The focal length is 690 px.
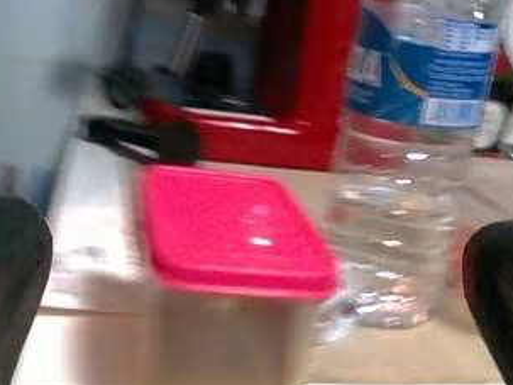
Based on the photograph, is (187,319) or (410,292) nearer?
(187,319)

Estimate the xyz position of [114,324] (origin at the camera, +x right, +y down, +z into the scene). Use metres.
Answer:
(-0.060, 0.056, 0.291)

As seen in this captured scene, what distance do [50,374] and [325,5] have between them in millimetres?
409

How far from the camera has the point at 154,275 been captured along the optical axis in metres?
0.207

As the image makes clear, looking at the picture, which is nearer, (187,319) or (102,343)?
(187,319)

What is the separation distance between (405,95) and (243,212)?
0.091m

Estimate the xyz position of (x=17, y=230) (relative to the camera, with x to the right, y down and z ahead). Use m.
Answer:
(-0.031, 0.005, 0.087)

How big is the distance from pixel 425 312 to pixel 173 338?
166 mm

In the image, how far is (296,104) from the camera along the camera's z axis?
60.4cm

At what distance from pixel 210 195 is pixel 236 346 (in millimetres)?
57

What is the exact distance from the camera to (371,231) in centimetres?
31.8

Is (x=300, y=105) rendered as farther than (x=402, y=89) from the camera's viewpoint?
Yes

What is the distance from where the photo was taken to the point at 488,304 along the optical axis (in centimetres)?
9.8

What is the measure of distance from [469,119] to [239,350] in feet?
0.476

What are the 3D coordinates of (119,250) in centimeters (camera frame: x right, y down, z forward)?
(-7.3, 3.0, 36.2)

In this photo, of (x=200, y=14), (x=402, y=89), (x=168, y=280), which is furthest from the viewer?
(x=200, y=14)

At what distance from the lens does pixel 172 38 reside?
722 mm

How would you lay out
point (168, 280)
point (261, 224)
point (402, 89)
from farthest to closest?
point (402, 89)
point (261, 224)
point (168, 280)

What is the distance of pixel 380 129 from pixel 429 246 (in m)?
0.066

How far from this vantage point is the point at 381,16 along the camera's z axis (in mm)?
287

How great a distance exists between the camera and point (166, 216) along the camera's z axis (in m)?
0.233

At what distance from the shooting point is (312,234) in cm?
24.1

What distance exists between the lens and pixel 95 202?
0.454 m
